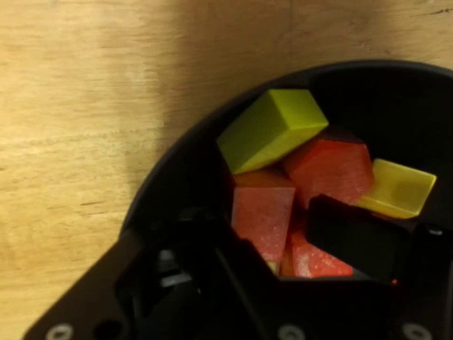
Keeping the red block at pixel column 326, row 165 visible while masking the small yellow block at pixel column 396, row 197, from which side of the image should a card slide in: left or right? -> right
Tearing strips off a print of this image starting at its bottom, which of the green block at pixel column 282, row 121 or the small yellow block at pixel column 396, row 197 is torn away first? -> the small yellow block
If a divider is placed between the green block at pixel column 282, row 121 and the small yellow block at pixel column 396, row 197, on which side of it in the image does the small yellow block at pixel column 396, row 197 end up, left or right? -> right
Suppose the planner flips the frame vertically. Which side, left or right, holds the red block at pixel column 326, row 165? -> right
